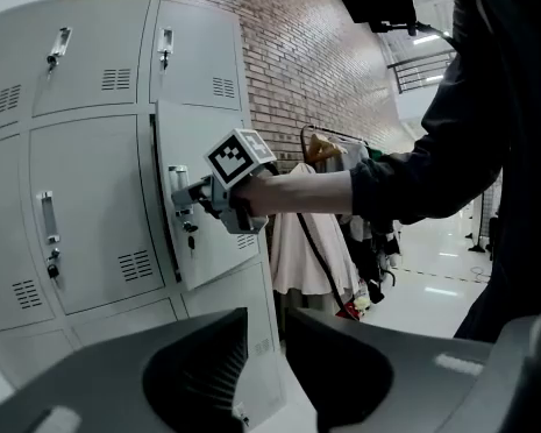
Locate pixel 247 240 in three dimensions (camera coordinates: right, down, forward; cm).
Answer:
(-6.9, 7.1, 51.6)

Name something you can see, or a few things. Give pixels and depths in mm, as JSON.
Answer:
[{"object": "door", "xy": [212, 246], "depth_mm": 424}]

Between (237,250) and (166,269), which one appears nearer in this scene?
(166,269)

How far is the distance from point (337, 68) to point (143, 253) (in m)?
2.49

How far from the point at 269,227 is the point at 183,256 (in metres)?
0.73

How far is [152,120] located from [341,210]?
45.0 cm

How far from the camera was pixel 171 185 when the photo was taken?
13.39 inches

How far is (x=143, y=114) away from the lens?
1.079 ft

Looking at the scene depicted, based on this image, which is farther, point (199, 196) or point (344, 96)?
point (344, 96)

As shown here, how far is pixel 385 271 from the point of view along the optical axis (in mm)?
1676

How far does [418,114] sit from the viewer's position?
2.88 metres

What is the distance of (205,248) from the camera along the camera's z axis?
408 mm

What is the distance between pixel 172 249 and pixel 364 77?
10.857 feet

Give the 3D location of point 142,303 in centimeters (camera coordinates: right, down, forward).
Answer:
(-31.1, 20.8, 34.2)

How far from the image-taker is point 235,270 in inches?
19.74

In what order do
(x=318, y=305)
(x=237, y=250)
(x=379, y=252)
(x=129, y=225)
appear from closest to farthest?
1. (x=129, y=225)
2. (x=237, y=250)
3. (x=318, y=305)
4. (x=379, y=252)

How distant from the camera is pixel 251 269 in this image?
1.758ft

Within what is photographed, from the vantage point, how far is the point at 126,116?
12.00 inches
